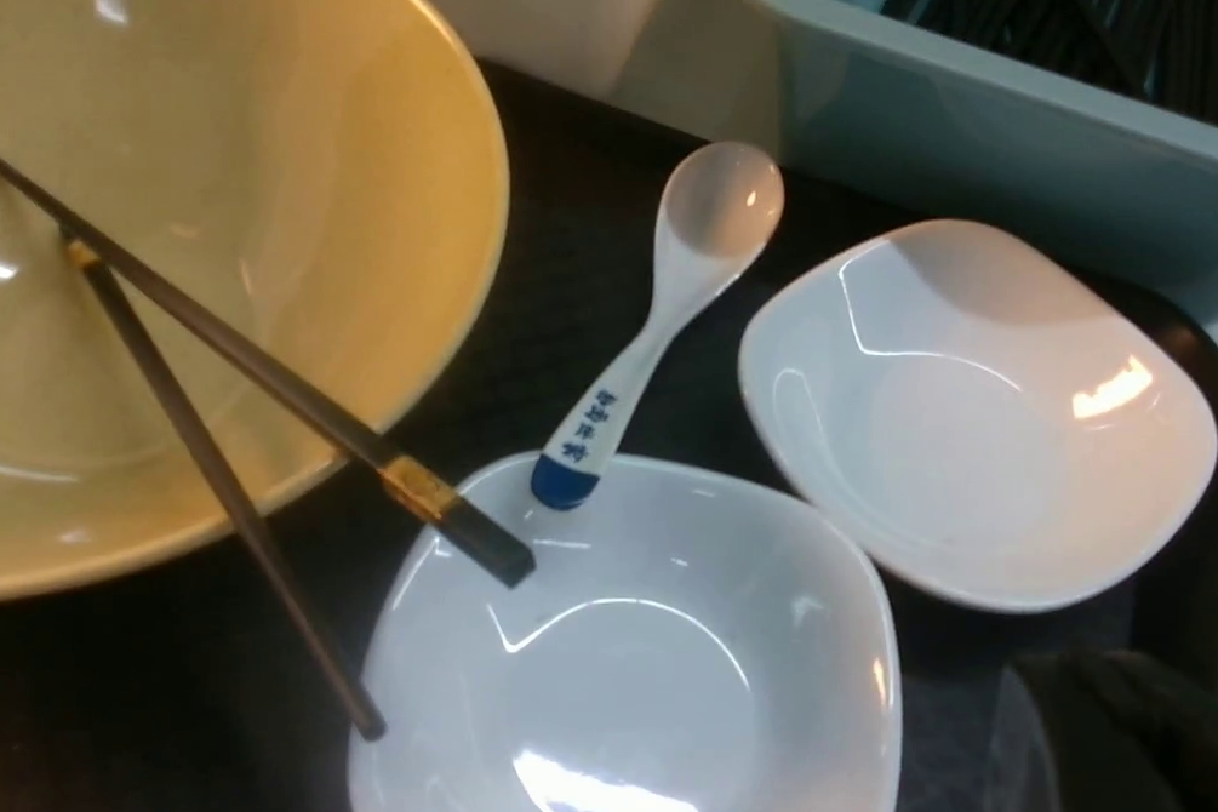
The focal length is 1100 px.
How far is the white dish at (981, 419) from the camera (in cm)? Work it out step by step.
Actual size ≈ 13.0 cm
Edge pixels: (812, 271), (1142, 564)
Size in pixels = √((1142 − 812)² + (564 − 271)²) = 441 px
Depth = focal length × actual size ÷ size in pixels = 1100 × 13.0 ÷ 441 = 32.4 cm
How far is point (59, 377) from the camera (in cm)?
32.2
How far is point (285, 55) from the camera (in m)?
0.328
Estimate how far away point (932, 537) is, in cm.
32.7
